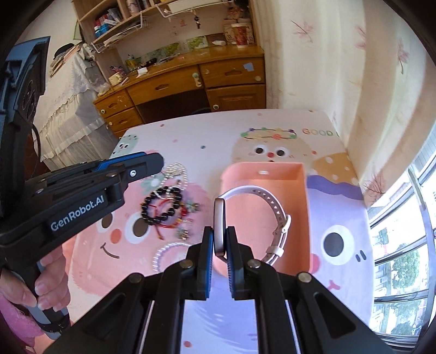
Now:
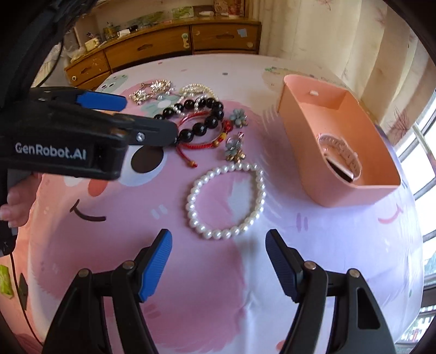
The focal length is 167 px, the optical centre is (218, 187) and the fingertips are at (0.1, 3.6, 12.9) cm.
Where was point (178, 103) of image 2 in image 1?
[159, 188]
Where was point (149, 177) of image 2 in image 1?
[140, 240]
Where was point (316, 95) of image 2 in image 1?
[266, 174]
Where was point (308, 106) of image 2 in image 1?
[260, 182]
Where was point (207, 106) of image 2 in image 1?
[174, 193]
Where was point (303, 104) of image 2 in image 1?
[255, 181]
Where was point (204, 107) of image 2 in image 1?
[174, 193]
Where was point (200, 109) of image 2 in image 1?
[172, 195]
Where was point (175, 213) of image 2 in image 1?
[148, 263]
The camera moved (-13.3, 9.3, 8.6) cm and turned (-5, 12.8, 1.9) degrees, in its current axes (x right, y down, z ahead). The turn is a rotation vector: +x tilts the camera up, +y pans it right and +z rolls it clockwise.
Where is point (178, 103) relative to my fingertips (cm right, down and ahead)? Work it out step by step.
Match in image 1: (159, 188)
Lens distortion: too large to triangulate
Estimated depth: about 19.8 cm
Right of the camera: about -5.3 cm
Down from the camera: about -11.3 cm
Offset = (right, down, depth) - fingertips = (-5.3, -11.3, 19.8) - (0.1, 3.6, 12.9) = (-5.4, -14.9, 6.9) cm
Would the fingertips close on that exact spot? no
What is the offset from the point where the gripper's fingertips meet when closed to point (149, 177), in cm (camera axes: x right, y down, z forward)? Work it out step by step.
Match in image 1: (140, 240)
Lens distortion: too large to triangulate
Estimated depth: about 16.1 cm
Right of the camera: about -7.2 cm
Down from the camera: about -1.0 cm
Offset = (right, down, depth) - fingertips = (-7.2, -1.0, 16.1) - (0.1, 3.6, 12.9) = (-7.3, -4.6, 3.2) cm
Would the fingertips close on that exact spot? no
